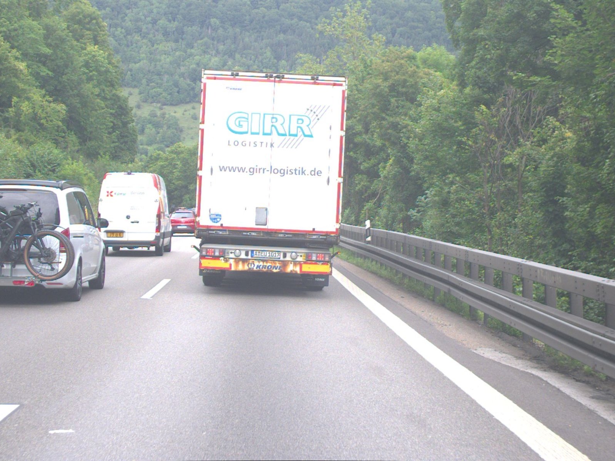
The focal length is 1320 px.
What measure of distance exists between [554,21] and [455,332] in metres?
15.8

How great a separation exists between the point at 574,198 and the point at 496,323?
13.2 m

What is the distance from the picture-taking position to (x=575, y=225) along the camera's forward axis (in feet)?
112

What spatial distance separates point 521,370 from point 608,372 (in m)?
2.41

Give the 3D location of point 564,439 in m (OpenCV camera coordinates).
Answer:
(1.75, 1.42, 9.05)

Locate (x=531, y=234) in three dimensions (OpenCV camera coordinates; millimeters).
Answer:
(6777, 126, 39988)

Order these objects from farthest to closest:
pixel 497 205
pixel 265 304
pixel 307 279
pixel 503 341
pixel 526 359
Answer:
pixel 497 205 > pixel 307 279 > pixel 265 304 > pixel 503 341 > pixel 526 359

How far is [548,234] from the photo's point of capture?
1386 inches

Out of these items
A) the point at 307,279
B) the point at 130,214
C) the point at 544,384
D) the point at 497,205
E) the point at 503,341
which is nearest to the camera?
the point at 544,384

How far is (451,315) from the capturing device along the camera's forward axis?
20.7 metres

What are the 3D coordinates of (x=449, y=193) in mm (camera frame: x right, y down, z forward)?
(6571, -1684, 60869)

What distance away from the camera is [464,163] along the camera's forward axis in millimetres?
51400

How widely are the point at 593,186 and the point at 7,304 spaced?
766 inches

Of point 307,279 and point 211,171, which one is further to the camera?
point 307,279

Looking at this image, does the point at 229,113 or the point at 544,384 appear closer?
the point at 544,384

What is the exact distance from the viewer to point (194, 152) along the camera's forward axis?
72.7ft

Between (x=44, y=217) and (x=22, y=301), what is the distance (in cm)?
134

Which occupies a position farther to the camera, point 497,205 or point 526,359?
point 497,205

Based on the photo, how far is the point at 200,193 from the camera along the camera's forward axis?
22.3 meters

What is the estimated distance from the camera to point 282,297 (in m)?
22.9

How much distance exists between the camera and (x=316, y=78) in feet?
73.1

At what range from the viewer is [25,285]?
18159 mm

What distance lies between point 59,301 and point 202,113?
4950mm
